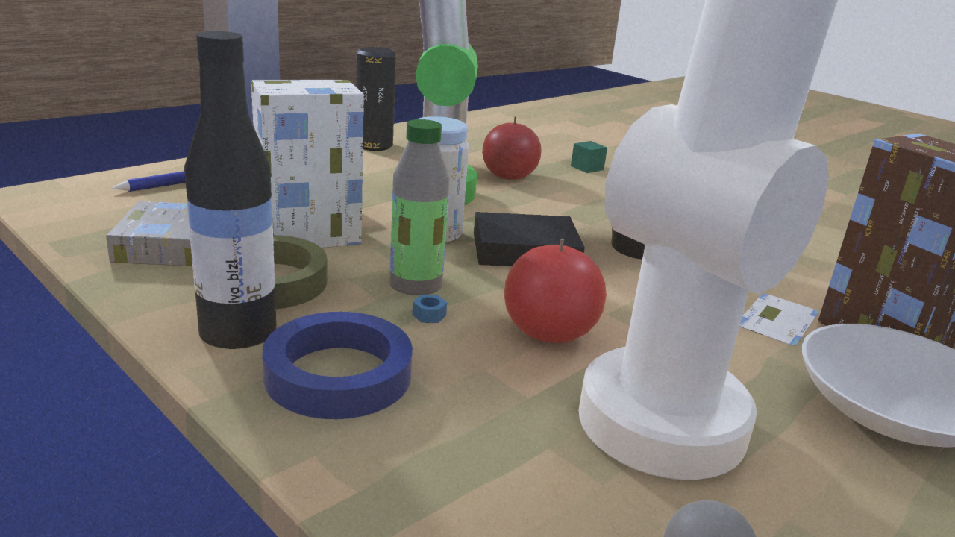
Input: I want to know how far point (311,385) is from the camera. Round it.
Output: I'd estimate 52 centimeters.
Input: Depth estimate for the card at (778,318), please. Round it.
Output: Depth: 71 centimeters.
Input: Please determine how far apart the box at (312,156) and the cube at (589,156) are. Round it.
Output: 45 centimeters or so.
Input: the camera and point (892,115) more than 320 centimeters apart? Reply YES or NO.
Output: NO
